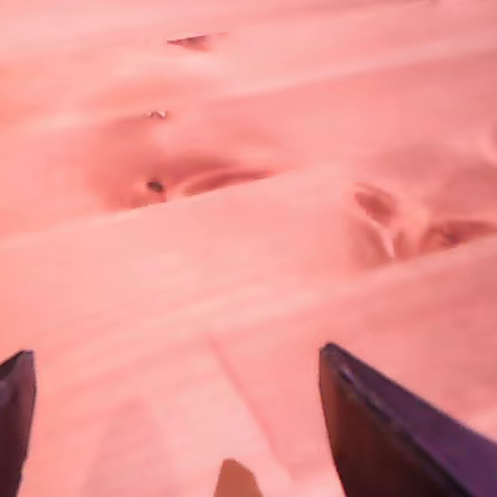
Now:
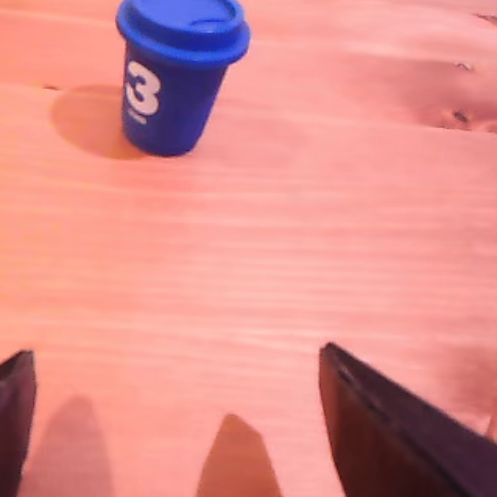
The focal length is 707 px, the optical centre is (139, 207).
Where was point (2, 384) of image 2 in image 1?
on the gripper
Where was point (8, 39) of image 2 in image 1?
out of view
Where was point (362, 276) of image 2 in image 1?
[38, 478]
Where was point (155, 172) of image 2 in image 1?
out of view
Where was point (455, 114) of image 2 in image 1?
[149, 184]
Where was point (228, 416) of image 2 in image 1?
out of view
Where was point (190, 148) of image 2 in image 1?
out of view
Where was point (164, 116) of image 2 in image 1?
out of view
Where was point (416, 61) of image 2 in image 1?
[103, 124]
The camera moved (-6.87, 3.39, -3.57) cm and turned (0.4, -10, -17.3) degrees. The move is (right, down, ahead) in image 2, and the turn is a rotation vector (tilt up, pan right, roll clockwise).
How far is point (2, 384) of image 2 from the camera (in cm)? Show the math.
Match in image 1: it moves with the camera, so can't triangulate
Depth ≈ 11.6 cm
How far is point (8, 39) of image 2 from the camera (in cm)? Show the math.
Match in image 1: out of view, so can't triangulate
Depth ≈ 23.9 cm
